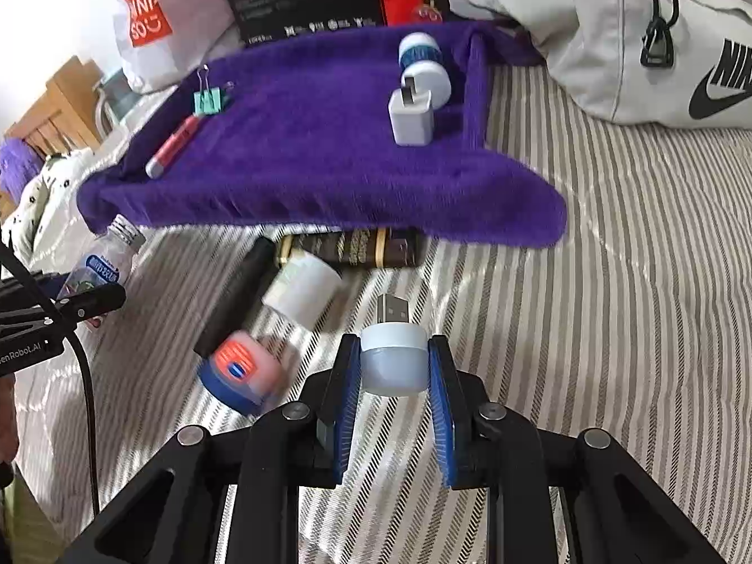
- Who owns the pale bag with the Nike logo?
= The photo can't show who owns the bag.
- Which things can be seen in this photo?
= Purple towel, striped cloth, Nike bag, black box, plastic bag, small bottle, teal binder clip, white USB device, black grippers
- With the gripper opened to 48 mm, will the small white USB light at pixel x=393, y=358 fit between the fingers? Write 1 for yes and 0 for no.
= 1
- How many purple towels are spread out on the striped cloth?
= One
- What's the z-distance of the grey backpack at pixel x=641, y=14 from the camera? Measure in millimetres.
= 138
